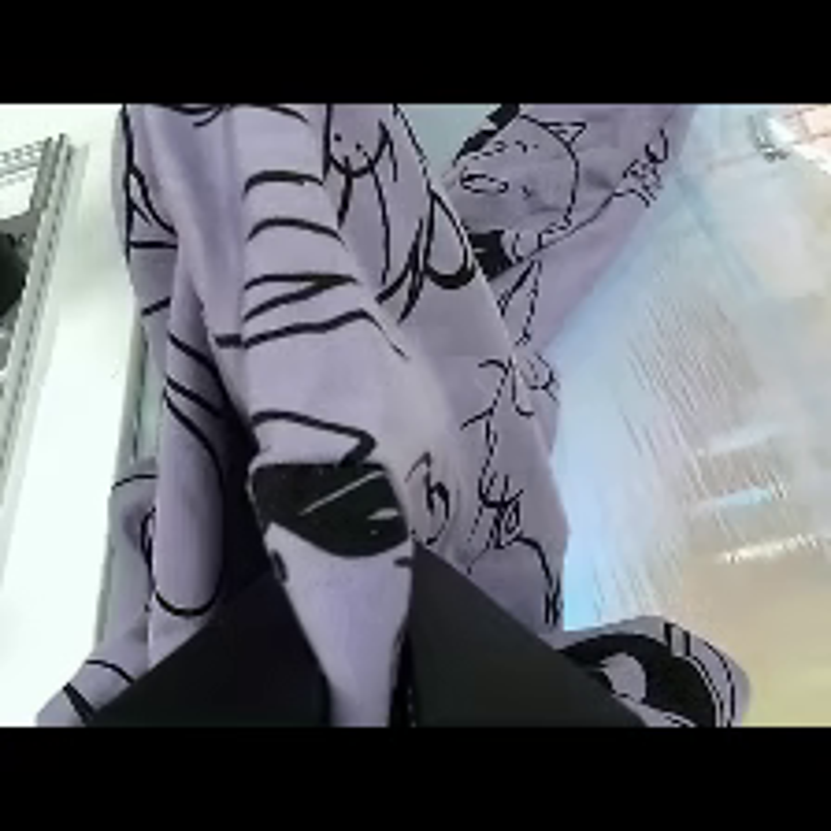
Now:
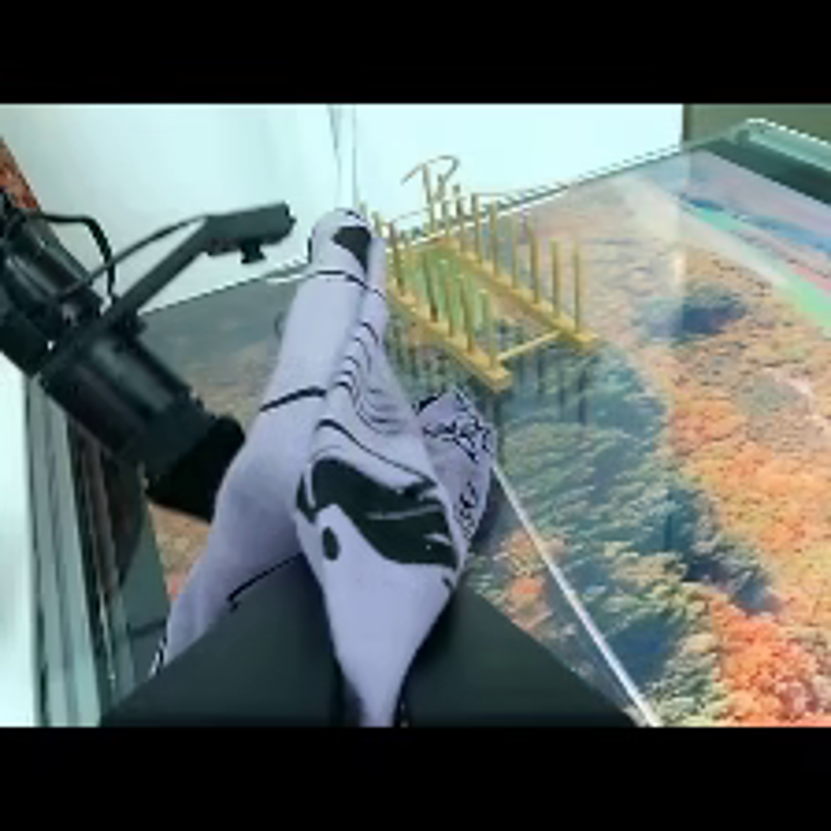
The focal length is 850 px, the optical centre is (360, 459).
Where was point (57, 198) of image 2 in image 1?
out of view
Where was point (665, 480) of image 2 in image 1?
out of view
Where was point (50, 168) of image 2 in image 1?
out of view
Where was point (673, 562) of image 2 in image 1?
out of view
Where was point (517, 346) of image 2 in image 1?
out of view
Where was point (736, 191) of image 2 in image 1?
out of view
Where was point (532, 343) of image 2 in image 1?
out of view
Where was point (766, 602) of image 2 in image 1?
out of view
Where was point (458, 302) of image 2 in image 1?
out of view
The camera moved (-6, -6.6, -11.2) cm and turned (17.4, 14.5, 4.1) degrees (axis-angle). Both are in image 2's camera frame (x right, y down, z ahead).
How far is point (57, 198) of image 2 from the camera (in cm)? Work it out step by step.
In image 1: out of view, so can't triangulate
Depth ≈ 147.1 cm
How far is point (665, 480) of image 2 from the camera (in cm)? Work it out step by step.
In image 1: out of view, so can't triangulate
Depth ≈ 71.6 cm
